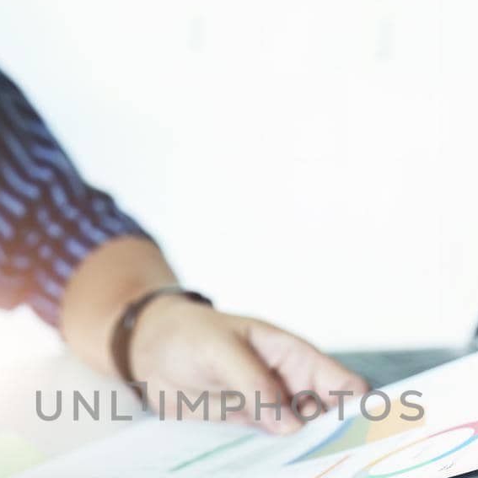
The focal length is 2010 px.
Operator: I'd like the distance from the camera to the white paper document at (332, 448). Give it in centimeters. Return JSON.
Robot: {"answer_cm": 92.2}
Operator: what depth is the watch at (131, 322) at
Give it in centimeters. Return JSON.
Robot: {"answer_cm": 119.0}
Operator: Work out how far the point at (124, 261) is from the camera's viewpoint. Give it in centimeters. Return JSON.
Robot: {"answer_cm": 125.6}
Operator: Give the depth of the point at (295, 357) relative to the camera. Give it in centimeters. Return JSON.
Robot: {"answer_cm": 107.4}
Operator: Where along the depth axis is the point at (221, 377), counting from the camera? Give it in centimeters. Return JSON.
Robot: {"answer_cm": 109.7}
Operator: How far is the point at (43, 237) from me, looking through this camera? Give it in centimeters. Return JSON.
Robot: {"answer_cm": 129.0}
